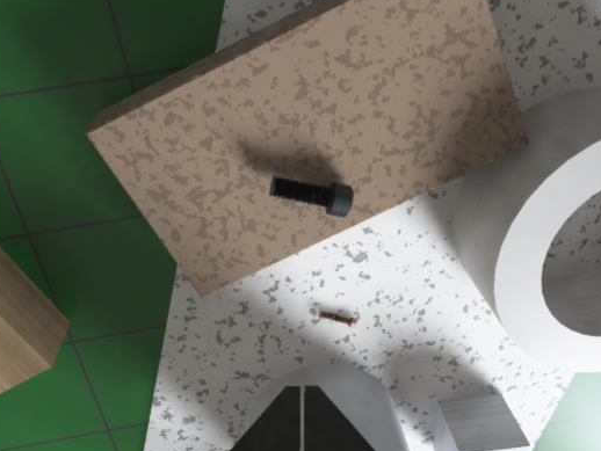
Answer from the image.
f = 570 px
**Question:** Determine whether the bolt at [316, 195] is positioned at a distance of less than 0.3 m from the camera.
**Answer:** Yes

**Question:** Not the pixel distance, the real one: how far is the bolt at [316, 195] from the cube at [480, 445] (m)? No need to be exact. Number only.
**Answer:** 0.17

**Question:** Which one is closer up, the box at [319, 115] or the cube at [480, 445]?
**Answer:** box

**Question:** The spot at [20, 411] — depth (m)? No need to be exact. Number only.
**Answer:** 0.29

**Question:** Which is more close to camera, the spot at [519, 275] or the spot at [51, 273]?
**Answer:** spot at [519, 275]

**Question:** How far does the spot at [110, 186] lie from the point of view of this shot (m)? No need to be exact. Number only.
**Answer:** 0.24

